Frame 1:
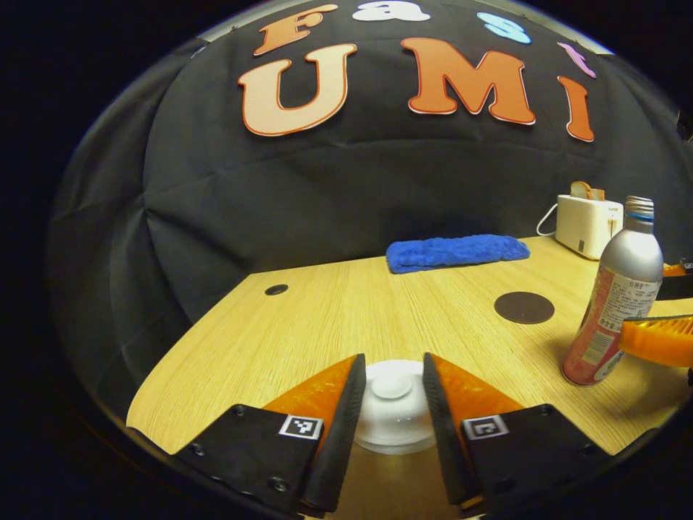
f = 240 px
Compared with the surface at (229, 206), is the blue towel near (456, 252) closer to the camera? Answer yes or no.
yes
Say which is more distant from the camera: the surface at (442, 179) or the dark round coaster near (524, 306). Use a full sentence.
Of the surface at (442, 179) and the dark round coaster near (524, 306), the camera is farther from the surface at (442, 179).
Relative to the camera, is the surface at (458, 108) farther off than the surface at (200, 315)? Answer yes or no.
no
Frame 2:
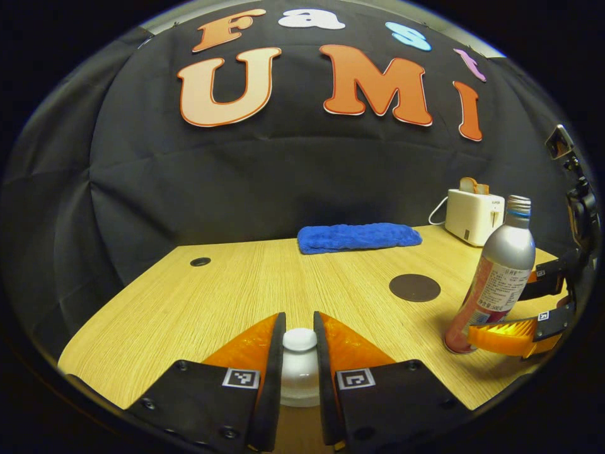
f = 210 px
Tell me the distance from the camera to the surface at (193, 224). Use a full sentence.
The scene depth at the surface at (193, 224) is 52.9 cm.
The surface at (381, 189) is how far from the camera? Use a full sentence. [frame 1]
The distance between the lens and the surface at (381, 189) is 49.4 cm.
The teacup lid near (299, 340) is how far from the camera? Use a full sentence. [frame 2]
The teacup lid near (299, 340) sits 11.0 cm from the camera.
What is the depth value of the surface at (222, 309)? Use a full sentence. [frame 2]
From the lens, the surface at (222, 309) is about 26.8 cm away.
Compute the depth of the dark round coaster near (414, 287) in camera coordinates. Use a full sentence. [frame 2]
The dark round coaster near (414, 287) appears at a camera distance of 28.1 cm.
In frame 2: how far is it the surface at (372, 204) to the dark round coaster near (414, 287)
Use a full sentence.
The surface at (372, 204) and the dark round coaster near (414, 287) are 32.7 cm apart.
